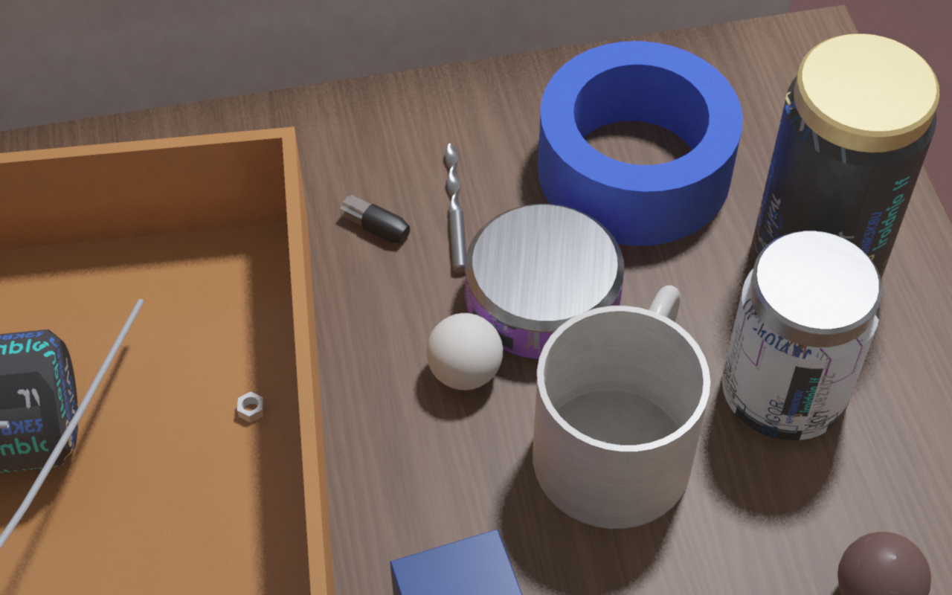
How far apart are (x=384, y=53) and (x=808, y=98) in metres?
0.405

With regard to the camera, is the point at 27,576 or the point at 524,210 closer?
the point at 27,576

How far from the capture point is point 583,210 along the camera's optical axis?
2.826 feet

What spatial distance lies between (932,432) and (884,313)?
0.076 metres

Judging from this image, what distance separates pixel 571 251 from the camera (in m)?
0.824

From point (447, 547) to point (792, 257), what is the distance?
0.215m

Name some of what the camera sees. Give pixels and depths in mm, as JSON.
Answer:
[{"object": "ball", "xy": [464, 351], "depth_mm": 785}]

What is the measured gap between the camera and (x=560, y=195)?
86.9 centimetres

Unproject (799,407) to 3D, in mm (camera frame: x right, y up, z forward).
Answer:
(160, -54, 763)

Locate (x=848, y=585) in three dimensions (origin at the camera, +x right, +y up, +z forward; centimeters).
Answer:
(17.4, -13.4, 71.8)

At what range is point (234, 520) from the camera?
76.7 centimetres

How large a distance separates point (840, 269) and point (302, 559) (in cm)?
29.5

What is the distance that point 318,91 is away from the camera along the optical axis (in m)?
0.939

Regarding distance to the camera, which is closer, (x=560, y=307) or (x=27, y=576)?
(x=27, y=576)

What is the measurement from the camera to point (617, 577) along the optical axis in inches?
29.60

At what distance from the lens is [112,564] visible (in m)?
0.753

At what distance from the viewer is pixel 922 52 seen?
2263 mm
